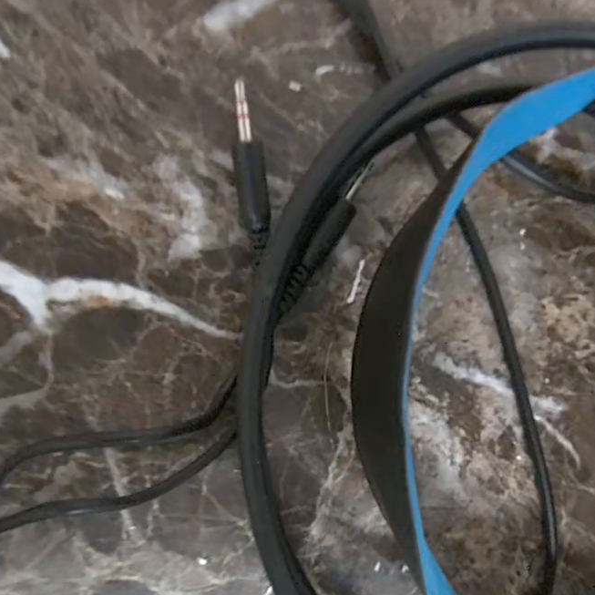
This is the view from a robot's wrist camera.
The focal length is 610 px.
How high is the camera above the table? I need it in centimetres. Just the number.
16.9

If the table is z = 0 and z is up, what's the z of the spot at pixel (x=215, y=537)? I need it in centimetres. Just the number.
0.0

